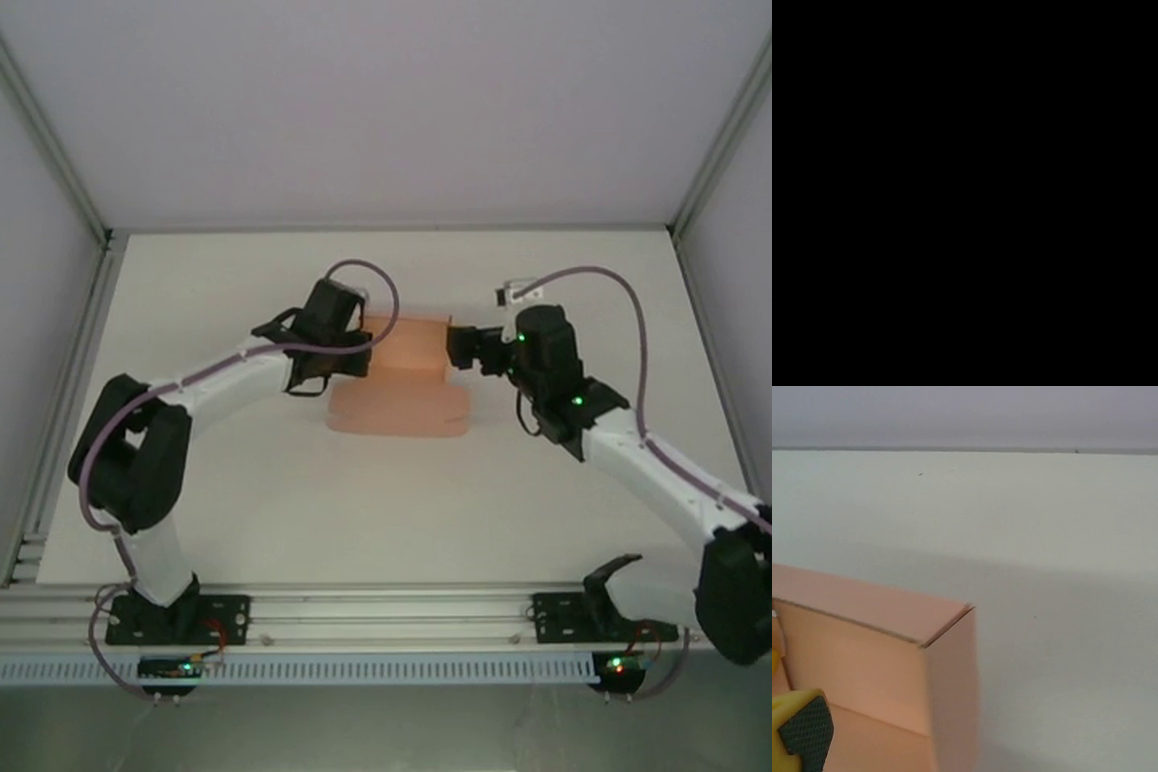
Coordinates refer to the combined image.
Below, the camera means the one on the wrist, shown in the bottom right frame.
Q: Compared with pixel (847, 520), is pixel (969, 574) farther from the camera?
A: No.
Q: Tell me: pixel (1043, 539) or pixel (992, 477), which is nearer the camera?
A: Pixel (1043, 539).
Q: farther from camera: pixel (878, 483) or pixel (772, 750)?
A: Pixel (878, 483).
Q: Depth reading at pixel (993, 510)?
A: 0.429 m.
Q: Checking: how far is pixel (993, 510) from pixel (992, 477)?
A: 0.063 m.
